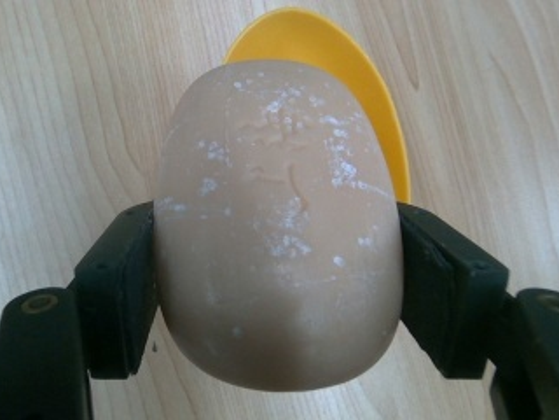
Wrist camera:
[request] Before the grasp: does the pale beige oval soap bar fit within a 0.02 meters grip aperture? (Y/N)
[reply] N
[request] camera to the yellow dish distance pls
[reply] 0.151 meters
